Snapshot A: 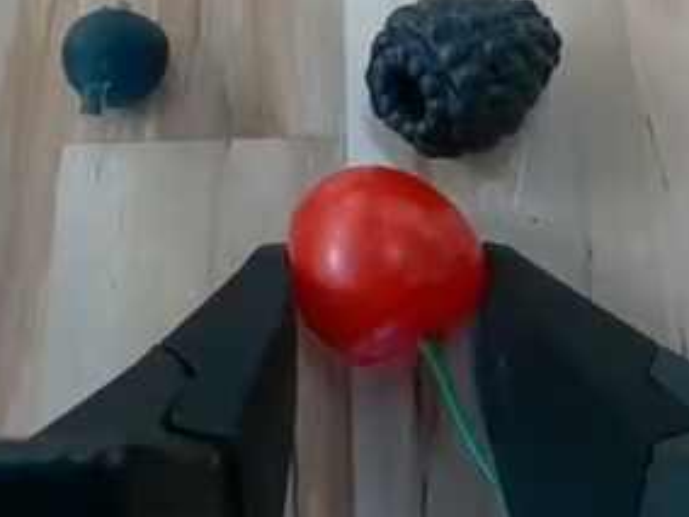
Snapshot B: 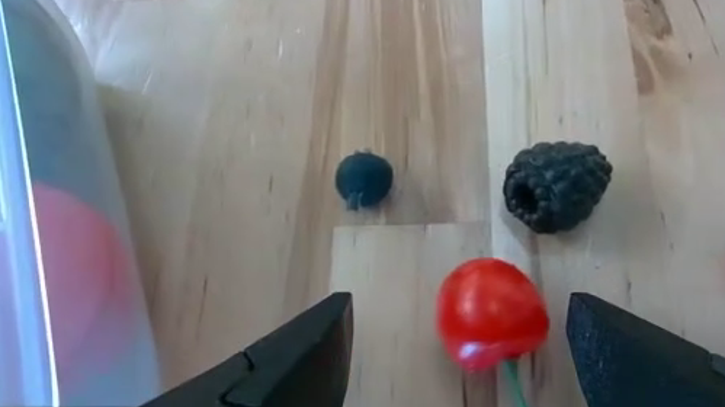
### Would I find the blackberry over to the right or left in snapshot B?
Right

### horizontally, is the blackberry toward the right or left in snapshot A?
Right

